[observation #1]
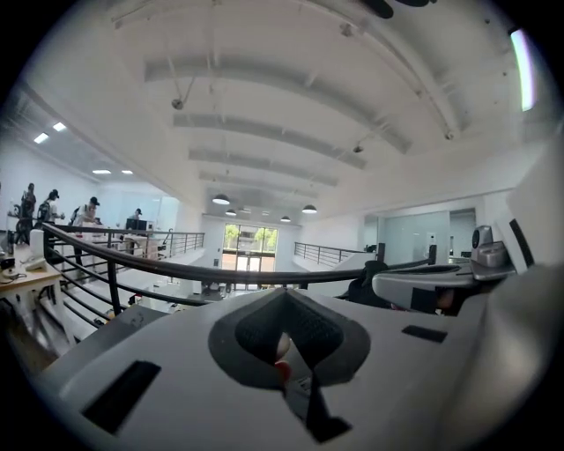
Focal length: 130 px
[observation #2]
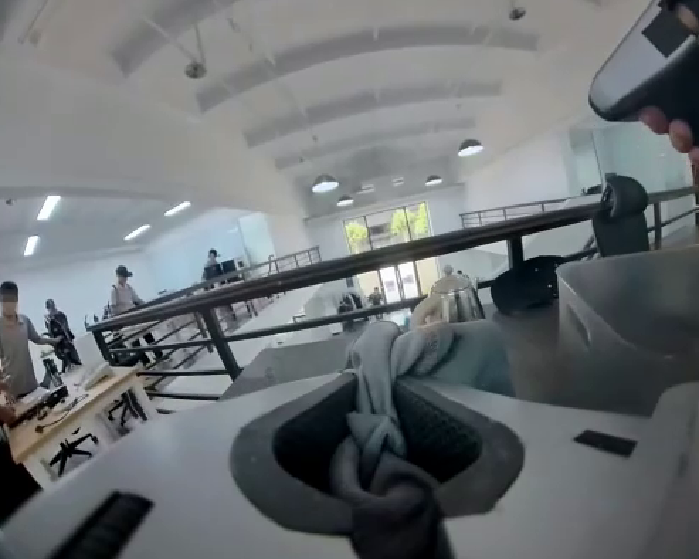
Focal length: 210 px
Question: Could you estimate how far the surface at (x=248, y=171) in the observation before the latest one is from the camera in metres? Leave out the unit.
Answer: 4.64

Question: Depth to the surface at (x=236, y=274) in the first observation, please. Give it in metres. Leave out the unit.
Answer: 0.76

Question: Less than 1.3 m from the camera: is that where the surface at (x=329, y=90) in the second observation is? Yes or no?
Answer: no

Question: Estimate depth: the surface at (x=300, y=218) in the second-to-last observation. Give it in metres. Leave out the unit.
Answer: 7.66

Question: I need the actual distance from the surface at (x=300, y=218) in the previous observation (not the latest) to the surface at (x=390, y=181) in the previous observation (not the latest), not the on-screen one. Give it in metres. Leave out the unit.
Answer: 5.15

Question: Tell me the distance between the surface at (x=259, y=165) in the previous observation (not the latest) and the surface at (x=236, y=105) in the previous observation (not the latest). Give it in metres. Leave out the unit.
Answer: 2.19

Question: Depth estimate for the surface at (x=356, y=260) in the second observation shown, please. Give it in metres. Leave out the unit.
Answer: 0.80

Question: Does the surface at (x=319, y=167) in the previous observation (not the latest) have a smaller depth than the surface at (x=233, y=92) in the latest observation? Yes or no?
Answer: no

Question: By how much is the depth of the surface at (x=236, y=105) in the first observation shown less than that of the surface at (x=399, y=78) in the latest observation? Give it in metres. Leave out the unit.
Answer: 0.73

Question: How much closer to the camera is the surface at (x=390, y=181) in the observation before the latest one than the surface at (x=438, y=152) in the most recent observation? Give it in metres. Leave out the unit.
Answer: 2.52

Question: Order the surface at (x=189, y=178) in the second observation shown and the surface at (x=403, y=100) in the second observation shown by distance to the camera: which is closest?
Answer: surface at (x=189, y=178) in the second observation shown

